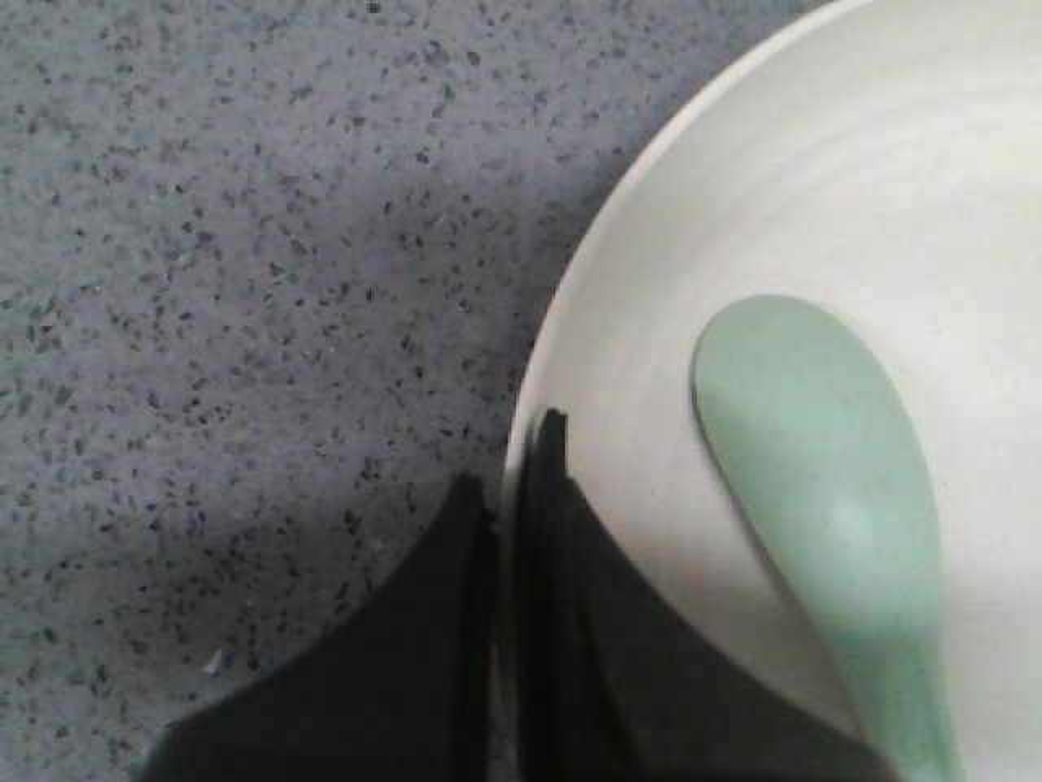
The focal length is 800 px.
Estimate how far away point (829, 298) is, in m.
0.165
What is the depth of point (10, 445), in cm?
15.4
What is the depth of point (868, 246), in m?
0.165
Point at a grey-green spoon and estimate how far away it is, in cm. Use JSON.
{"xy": [805, 419], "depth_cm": 15.5}
